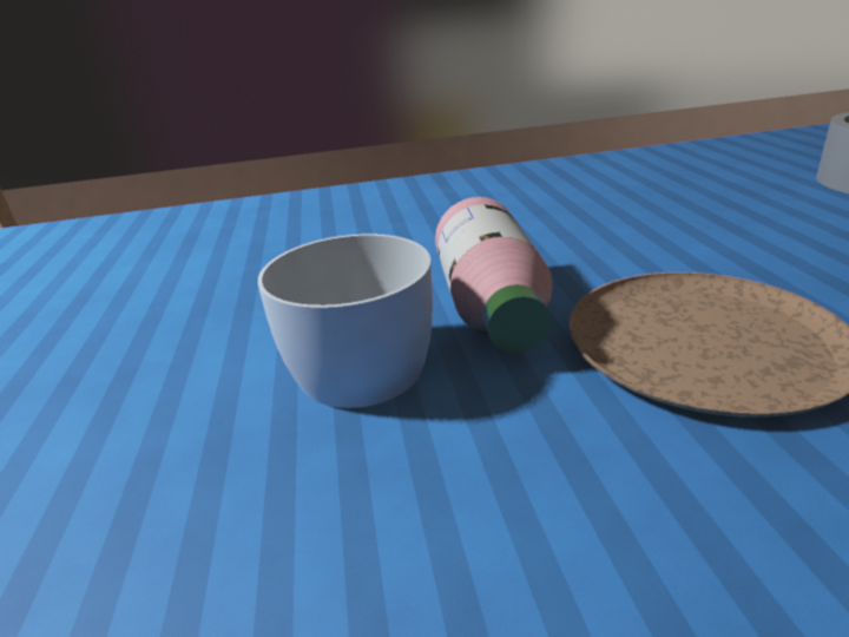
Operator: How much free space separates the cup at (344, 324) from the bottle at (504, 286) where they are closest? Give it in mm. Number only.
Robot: 16
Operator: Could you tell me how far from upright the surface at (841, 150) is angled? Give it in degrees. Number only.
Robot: 0
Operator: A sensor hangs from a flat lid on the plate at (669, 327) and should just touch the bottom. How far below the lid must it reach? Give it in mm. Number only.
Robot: 7
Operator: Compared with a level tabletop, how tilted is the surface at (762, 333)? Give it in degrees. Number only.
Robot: 0
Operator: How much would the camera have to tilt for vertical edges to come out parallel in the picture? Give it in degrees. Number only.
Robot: 29
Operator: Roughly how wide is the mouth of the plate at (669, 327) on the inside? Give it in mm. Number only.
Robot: 129
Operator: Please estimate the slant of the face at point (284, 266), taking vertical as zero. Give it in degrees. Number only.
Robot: 0
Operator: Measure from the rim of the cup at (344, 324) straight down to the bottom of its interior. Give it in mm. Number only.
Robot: 54
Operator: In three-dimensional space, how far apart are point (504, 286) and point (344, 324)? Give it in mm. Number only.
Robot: 83
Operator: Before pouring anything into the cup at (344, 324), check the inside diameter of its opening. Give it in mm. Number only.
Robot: 76
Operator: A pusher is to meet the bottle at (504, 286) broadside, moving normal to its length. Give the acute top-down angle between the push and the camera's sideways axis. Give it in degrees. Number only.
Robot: 3
